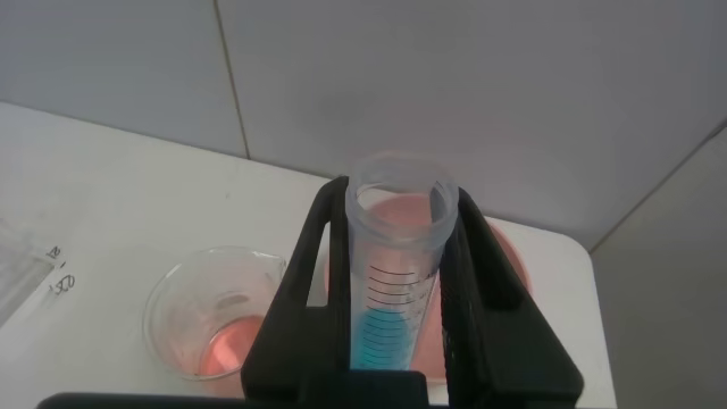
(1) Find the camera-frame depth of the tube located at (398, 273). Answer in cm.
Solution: 10.7
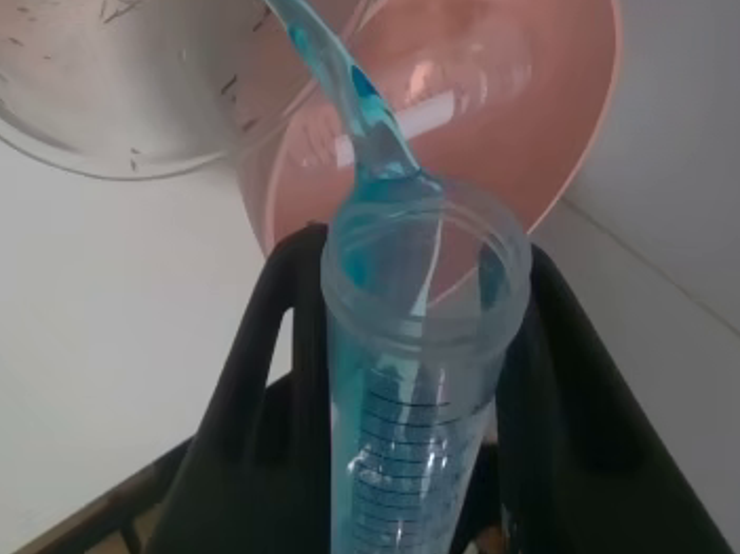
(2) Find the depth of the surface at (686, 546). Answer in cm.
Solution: 7.0
